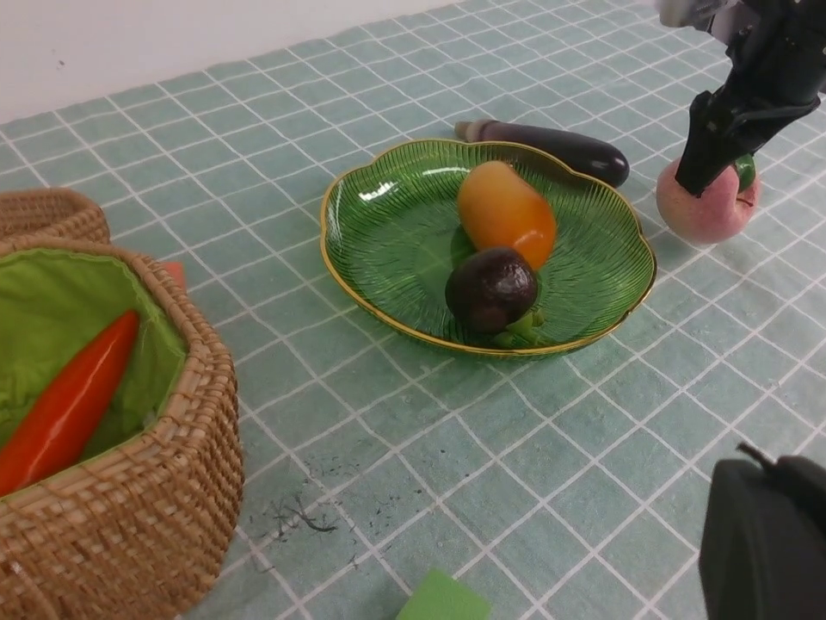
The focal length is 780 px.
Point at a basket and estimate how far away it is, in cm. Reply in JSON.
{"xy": [97, 545], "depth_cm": 29.4}
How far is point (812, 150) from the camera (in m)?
0.781
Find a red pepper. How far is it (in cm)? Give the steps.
Position in the image: (44, 449)
Edges: (33, 406), (84, 445)
Apparent size = √((84 - 33)² + (445 - 406)²) = 64 px
Actual size ≈ 2.9 cm
Distance from the camera = focal length × actual size / apparent size = 780 × 2.9 / 64 = 35.3 cm
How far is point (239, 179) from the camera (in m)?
0.618
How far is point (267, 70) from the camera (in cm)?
75.1
